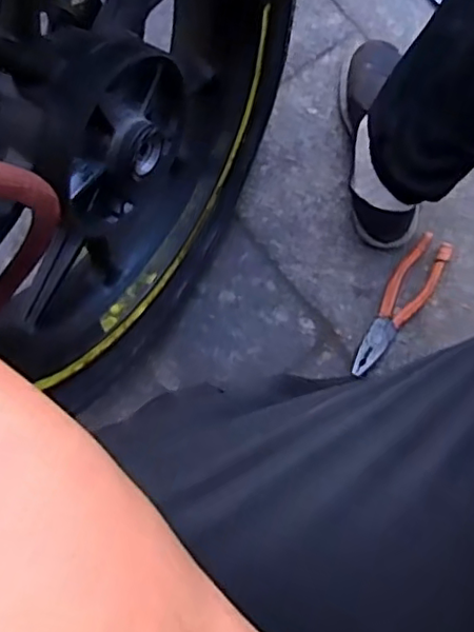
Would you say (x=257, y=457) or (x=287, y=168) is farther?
(x=287, y=168)

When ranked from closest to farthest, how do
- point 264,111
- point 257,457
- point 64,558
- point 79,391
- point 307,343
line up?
point 64,558 → point 257,457 → point 79,391 → point 264,111 → point 307,343

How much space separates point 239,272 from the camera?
30.67 inches

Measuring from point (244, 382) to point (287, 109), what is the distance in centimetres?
36.0

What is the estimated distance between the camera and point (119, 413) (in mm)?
750

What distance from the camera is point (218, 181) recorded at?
2.334 feet

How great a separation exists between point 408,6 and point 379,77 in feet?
0.555

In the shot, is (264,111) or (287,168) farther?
(287,168)

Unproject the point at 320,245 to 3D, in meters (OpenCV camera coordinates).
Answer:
(0.105, -0.088, 0.784)

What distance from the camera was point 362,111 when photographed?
73.9 centimetres

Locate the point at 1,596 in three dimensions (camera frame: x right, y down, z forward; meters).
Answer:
(-0.058, 0.068, 0.169)

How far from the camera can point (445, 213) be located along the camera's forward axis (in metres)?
0.793

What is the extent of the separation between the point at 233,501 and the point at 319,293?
519mm

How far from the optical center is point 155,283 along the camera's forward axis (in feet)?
2.277

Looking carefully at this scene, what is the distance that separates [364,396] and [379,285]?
1.503ft

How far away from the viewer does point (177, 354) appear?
0.774 meters

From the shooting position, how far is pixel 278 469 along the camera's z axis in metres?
0.296

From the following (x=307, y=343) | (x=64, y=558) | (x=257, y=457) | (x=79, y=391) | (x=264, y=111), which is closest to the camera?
(x=64, y=558)

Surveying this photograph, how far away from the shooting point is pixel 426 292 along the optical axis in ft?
2.499

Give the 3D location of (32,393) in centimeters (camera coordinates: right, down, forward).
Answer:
(-6.5, 2.4, 20.8)

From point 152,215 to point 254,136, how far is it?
0.149 m

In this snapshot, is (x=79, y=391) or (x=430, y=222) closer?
(x=79, y=391)

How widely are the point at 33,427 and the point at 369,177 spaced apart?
0.589 metres
